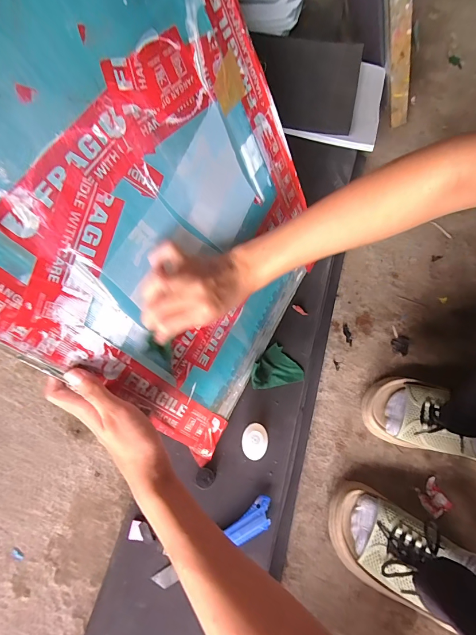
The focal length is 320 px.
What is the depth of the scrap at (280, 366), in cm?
48.1
